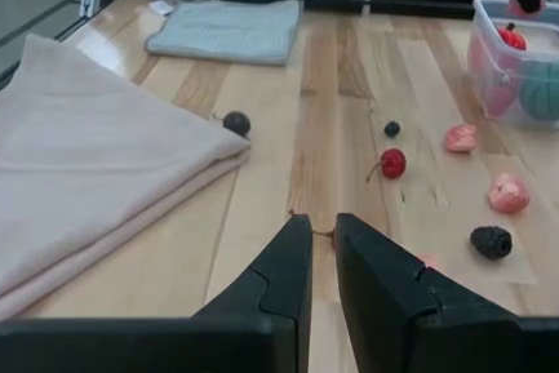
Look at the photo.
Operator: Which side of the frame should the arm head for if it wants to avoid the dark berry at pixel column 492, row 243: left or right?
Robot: Left.
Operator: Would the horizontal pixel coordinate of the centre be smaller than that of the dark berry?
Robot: Yes.
